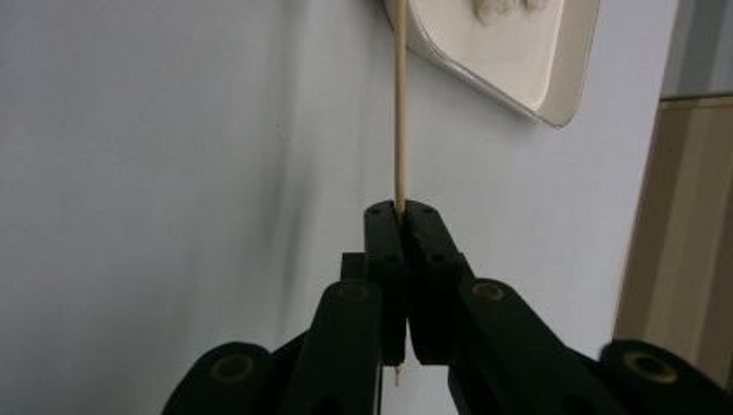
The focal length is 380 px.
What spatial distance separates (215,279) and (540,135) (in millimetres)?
203

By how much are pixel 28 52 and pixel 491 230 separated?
195 mm

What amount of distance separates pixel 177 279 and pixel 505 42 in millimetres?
179

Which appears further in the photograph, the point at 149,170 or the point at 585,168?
the point at 585,168

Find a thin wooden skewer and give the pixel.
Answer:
(400, 104)

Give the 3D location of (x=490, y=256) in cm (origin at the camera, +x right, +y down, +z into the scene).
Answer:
(6.9, 2.8, 20.9)

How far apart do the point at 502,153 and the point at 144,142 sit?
0.17 meters

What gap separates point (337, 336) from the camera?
0.06 meters

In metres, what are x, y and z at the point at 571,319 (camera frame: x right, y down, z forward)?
(0.168, 0.092, 0.305)

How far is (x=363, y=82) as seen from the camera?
0.14m

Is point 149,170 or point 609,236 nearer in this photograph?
point 149,170

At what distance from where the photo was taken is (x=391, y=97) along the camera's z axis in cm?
14.6

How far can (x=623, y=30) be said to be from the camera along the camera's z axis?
29.4 cm

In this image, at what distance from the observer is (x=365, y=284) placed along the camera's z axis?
0.232ft

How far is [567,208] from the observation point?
0.888ft

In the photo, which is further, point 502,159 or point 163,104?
point 502,159

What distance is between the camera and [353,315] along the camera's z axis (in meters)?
0.06

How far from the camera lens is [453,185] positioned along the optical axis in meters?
0.18
